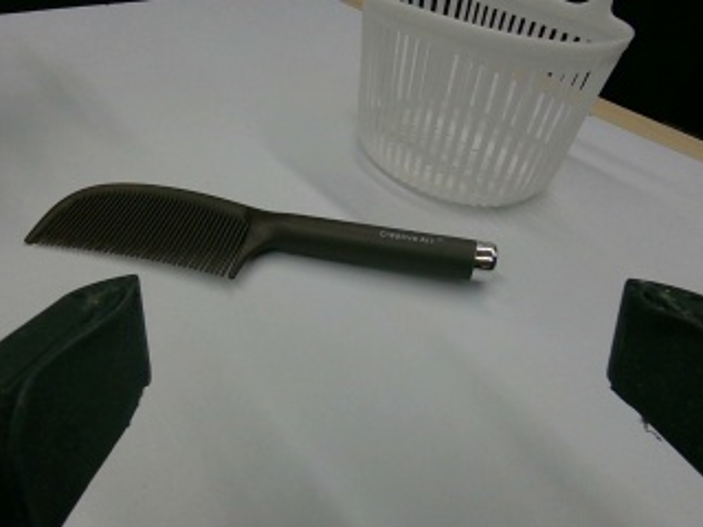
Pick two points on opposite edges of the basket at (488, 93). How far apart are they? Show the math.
Real size ≈ 12.3 cm
Opposite edges: (359, 104), (592, 104)
Size in the image = 592 − 359 = 233 px
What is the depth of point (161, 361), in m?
0.18
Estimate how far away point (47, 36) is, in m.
0.41
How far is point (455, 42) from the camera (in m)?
0.21
